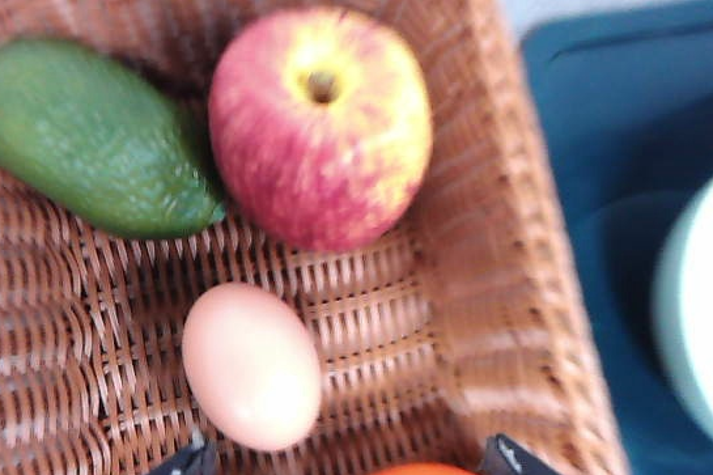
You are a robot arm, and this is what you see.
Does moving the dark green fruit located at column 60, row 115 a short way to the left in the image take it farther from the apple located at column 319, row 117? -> yes
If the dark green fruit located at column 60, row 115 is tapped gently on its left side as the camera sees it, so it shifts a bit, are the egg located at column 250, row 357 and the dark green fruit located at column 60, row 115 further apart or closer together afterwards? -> closer together
